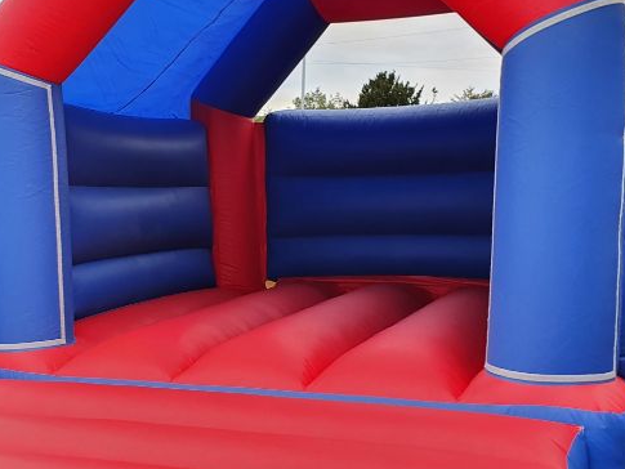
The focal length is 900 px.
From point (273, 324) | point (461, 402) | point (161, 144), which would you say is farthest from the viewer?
point (161, 144)

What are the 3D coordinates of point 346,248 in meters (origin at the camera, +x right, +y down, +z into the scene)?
(0.15, 0.06, 4.15)

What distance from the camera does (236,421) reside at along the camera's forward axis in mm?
2155

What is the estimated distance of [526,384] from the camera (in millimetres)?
2254

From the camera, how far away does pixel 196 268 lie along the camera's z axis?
3.90 metres

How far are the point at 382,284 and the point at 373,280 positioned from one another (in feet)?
0.45

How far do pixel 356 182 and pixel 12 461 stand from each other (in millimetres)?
2483

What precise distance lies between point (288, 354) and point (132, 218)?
1092mm

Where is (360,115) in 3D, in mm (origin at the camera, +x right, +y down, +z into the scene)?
(212, -539, 4090)

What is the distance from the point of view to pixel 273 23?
12.9 ft

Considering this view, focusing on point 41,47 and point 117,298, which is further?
point 117,298

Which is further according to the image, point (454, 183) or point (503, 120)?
point (454, 183)

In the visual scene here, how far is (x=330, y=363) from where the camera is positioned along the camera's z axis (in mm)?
2605

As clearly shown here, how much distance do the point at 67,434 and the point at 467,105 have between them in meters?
2.45

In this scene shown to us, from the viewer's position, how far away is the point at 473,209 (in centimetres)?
390

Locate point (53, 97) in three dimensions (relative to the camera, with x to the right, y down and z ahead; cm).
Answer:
(-78, -41, 264)

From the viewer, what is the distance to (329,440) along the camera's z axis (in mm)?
2017

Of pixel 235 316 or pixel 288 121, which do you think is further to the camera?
pixel 288 121

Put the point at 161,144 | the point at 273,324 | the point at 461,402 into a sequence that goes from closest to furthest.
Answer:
the point at 461,402 < the point at 273,324 < the point at 161,144

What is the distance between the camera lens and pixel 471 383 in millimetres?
2366

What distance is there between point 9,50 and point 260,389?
123cm

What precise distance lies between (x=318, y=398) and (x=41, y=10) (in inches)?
54.0

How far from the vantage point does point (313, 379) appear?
8.09ft
